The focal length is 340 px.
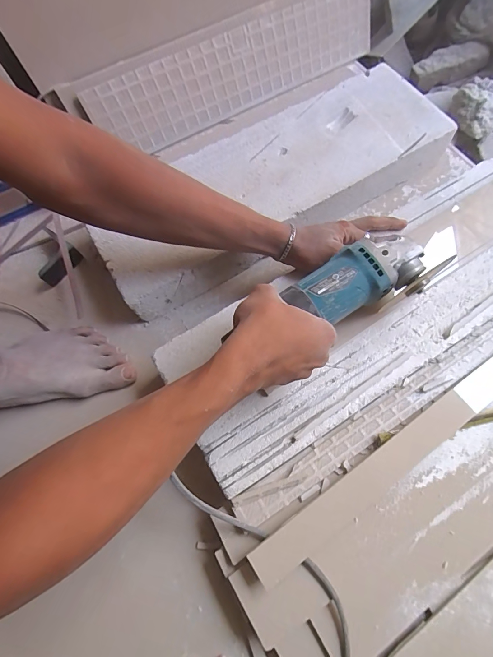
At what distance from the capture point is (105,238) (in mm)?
503

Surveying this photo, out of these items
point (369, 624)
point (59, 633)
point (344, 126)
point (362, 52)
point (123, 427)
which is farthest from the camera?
point (362, 52)

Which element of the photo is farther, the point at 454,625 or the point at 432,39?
the point at 432,39

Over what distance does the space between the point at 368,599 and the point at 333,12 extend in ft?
2.96

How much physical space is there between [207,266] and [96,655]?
479mm

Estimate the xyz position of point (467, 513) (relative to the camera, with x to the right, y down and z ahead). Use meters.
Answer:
(0.254, 0.212, 0.359)

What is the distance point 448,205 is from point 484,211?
4.7 centimetres

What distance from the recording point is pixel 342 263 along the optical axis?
0.36 m

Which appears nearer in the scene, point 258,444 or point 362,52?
point 258,444

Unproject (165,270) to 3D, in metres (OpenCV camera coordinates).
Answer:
(-0.110, -0.079, 0.477)

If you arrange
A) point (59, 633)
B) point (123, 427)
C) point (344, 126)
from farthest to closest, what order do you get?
point (344, 126), point (59, 633), point (123, 427)

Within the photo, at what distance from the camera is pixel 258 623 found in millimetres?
340

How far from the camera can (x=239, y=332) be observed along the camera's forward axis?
0.933ft

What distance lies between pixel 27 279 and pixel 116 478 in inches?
18.78

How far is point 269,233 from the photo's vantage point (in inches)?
16.25

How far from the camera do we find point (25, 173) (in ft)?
1.01

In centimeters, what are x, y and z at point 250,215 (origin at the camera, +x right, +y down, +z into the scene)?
(0.7, -13.3, 40.2)

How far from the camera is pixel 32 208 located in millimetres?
611

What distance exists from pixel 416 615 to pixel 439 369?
27.1cm

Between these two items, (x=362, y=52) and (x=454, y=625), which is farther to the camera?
(x=362, y=52)

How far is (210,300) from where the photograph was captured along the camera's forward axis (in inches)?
21.05

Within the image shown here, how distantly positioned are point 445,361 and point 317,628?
0.34 metres

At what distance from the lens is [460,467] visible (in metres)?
0.37
